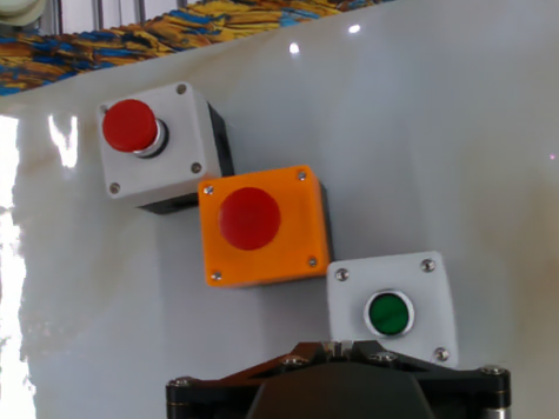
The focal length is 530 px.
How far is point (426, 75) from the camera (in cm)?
42.0
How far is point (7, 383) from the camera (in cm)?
43.2
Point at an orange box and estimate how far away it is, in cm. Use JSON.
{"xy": [265, 228], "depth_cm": 32.9}
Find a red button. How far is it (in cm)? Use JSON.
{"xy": [250, 211], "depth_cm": 33.2}
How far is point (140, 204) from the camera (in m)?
0.389
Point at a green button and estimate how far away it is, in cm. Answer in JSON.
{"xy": [388, 308], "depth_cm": 31.0}
